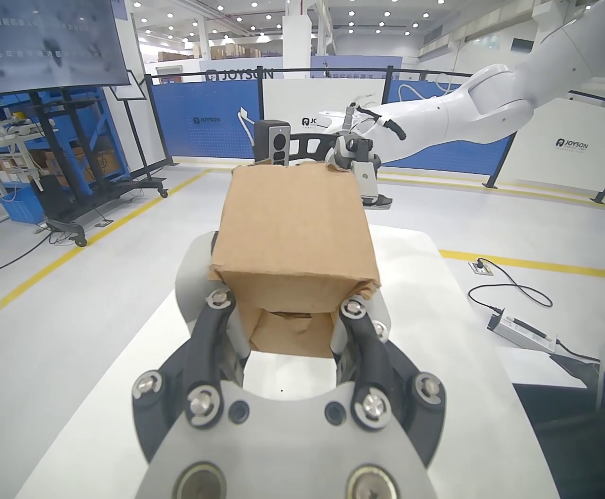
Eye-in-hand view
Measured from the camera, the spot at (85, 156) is 6.5 ft away.
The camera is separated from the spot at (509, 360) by 1.9 ft.
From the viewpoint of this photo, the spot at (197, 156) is 10.8 ft away.
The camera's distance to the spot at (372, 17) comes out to 16.8 ft.
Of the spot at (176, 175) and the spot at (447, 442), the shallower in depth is the spot at (447, 442).
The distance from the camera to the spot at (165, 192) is 7.8 ft.
